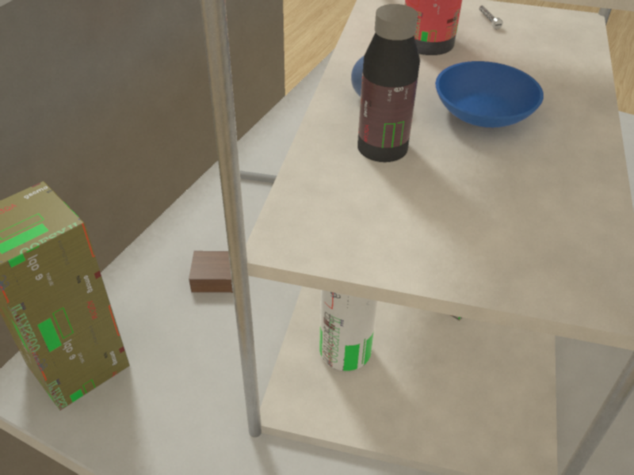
Operator: Quick one: the box at column 56, row 296 or the bolt at column 494, row 20, which is farther out from the camera?
Robot: The bolt.
Operator: What distance is the block at column 210, row 272 from the camera at?
Robot: 73.5 cm.
Operator: Is the bottle at column 389, row 85 at less than 68 cm from the camera?
Robot: Yes.
